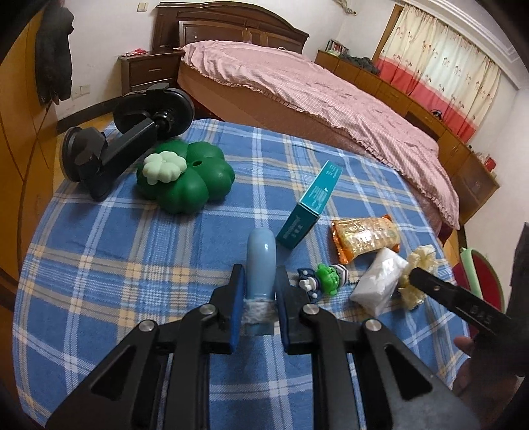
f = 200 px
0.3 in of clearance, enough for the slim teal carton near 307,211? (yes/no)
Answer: No.
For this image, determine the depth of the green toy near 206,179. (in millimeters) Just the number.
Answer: 173
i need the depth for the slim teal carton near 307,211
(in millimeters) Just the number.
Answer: 141
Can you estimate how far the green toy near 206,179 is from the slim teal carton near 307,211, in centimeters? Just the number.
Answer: 9.2
